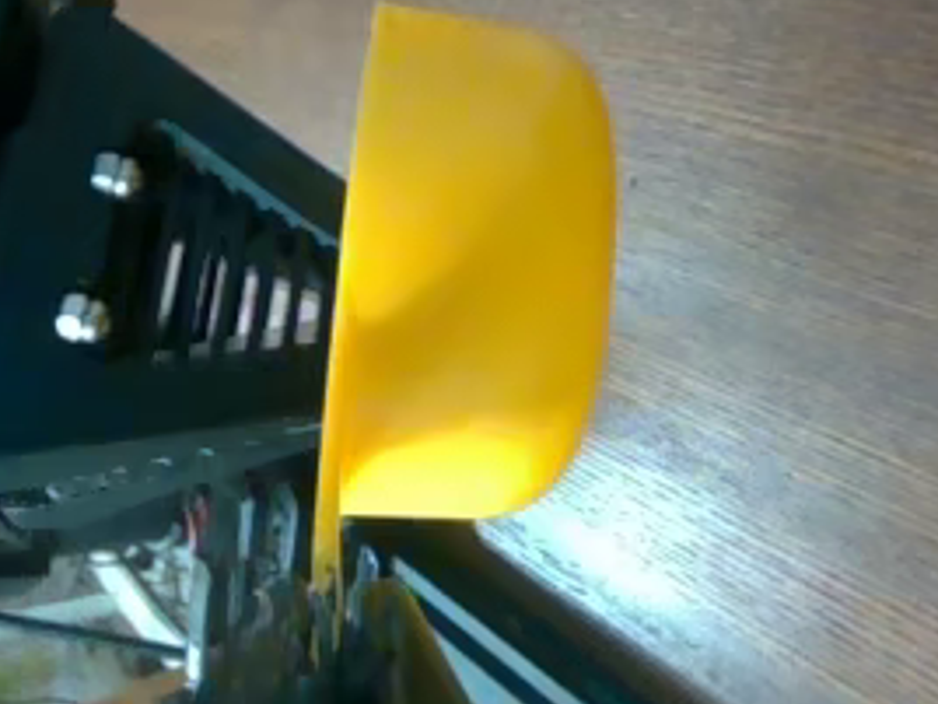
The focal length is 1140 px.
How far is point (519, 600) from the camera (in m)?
0.351
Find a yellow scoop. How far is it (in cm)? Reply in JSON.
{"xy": [477, 222], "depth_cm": 11.5}
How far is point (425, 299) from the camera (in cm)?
11.3
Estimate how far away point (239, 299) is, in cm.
16.0
